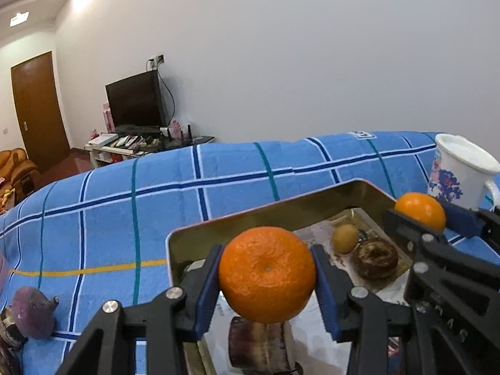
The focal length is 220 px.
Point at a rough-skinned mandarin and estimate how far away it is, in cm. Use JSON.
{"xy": [266, 272], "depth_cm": 8.7}
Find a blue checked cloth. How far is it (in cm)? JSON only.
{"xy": [128, 207], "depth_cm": 21.0}
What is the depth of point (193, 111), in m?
1.45
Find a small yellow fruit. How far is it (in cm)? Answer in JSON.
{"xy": [345, 239], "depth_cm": 18.9}
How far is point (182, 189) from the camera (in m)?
0.23
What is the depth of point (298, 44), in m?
0.96
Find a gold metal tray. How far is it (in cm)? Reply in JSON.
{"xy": [273, 207], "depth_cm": 19.2}
